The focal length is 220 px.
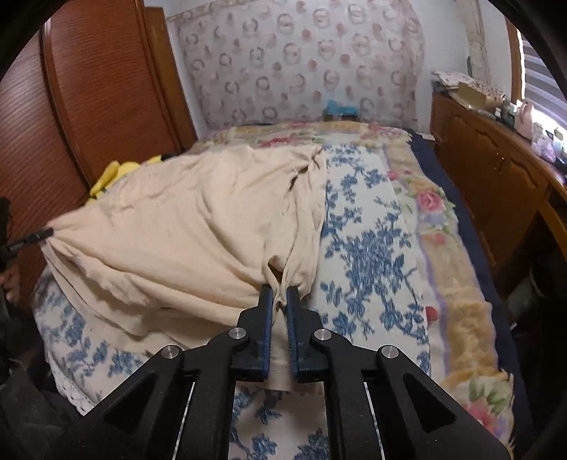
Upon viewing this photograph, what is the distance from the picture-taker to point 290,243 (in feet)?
0.66

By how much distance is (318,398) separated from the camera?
0.388ft

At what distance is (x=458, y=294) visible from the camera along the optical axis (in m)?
0.37

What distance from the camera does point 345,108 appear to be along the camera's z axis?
164.9 centimetres

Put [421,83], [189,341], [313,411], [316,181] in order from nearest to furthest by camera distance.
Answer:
1. [313,411]
2. [189,341]
3. [316,181]
4. [421,83]

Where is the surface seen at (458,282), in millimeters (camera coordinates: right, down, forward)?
(451, 121, 395)

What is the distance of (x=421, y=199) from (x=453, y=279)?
0.33m

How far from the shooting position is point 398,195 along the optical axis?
2.183 feet

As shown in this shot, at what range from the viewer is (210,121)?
208.9 cm

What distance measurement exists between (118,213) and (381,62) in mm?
2098

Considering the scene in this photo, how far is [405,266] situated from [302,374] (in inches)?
6.40

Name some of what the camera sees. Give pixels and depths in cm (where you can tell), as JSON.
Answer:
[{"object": "wooden dresser", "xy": [496, 184]}, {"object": "patterned curtain", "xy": [301, 60], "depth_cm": 147.8}]

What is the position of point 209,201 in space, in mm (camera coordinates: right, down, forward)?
(-85, -41, 261)

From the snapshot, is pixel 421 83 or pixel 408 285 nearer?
pixel 408 285

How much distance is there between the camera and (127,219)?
0.868ft

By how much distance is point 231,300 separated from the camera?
16.0 cm

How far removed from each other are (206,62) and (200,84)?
262mm

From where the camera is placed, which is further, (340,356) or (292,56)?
(292,56)
